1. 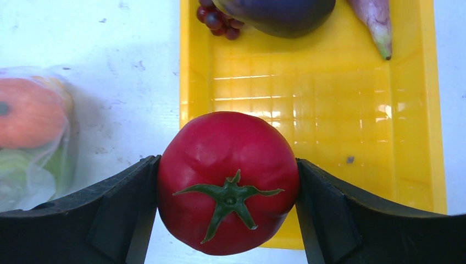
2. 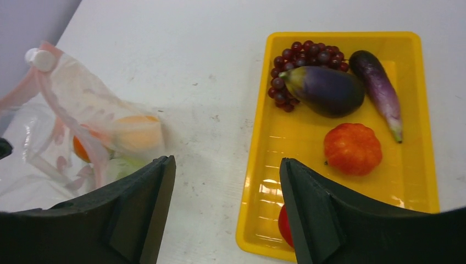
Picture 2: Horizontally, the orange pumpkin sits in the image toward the right.
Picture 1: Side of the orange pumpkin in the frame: left.
